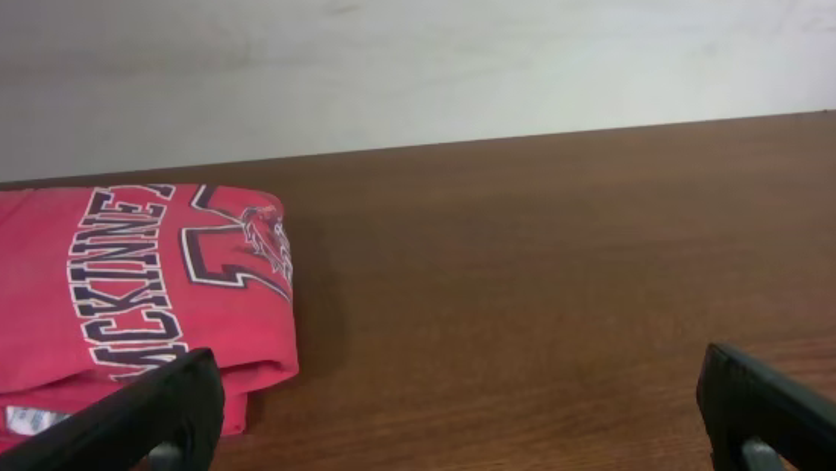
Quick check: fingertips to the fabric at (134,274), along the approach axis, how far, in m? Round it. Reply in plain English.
Looks like 0.16 m.
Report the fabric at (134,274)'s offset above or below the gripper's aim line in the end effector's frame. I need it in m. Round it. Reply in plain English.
You'd move 0.09 m down.
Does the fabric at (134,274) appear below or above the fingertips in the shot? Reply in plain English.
The fabric at (134,274) appears above the fingertips in the shot.
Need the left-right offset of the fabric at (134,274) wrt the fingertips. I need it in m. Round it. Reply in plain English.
My estimate is 0.19 m to the left.
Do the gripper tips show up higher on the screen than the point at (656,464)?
Yes.
